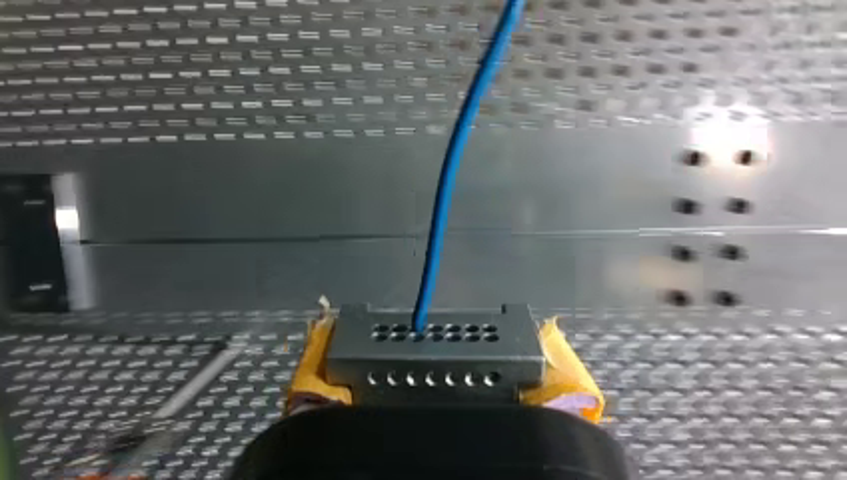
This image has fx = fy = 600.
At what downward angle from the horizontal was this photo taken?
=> About 77°.
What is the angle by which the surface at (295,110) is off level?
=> About 0°.
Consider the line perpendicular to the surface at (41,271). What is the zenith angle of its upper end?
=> About 1°.
